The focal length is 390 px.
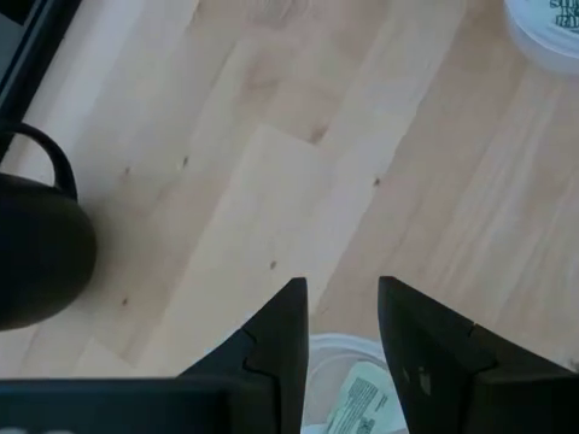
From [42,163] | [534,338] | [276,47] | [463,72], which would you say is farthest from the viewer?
[42,163]

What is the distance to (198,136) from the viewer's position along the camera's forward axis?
11.23 inches

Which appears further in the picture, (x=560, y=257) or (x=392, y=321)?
(x=560, y=257)

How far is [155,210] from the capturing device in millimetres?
288

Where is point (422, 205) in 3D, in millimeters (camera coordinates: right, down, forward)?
(80, -7, 230)

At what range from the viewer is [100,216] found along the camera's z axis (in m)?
0.302

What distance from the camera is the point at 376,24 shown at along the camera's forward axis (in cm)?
25.5

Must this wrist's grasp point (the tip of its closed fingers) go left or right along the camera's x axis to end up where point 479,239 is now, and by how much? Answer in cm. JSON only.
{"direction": "right", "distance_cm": 9.4}

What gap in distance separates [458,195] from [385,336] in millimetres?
155

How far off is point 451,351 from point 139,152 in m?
0.283

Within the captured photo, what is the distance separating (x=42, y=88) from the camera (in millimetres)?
340

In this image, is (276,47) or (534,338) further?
(276,47)

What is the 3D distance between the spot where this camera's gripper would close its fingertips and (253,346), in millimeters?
47

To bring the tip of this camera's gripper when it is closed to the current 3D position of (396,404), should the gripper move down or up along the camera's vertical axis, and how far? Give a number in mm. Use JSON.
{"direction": "down", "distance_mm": 86}

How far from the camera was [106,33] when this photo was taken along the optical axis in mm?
326

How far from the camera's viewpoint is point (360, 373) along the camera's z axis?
0.737 feet

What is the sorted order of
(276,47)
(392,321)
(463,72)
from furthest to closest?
(276,47)
(463,72)
(392,321)

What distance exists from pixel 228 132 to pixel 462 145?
15.5cm

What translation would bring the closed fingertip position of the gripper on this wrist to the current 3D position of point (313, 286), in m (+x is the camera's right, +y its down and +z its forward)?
(0.001, 0.023, 0.135)

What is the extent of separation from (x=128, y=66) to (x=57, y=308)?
18.9cm

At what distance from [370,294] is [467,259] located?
5.9 cm

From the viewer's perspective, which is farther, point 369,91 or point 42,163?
point 42,163

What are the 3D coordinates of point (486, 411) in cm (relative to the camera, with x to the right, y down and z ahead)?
(2.8, 2.7, 5.3)

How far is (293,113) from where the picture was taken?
26.5cm

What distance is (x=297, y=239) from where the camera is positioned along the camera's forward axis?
0.251 metres

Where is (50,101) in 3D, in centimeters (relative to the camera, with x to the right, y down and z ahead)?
(-20.2, -9.7, 33.5)

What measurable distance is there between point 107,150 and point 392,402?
0.270 m
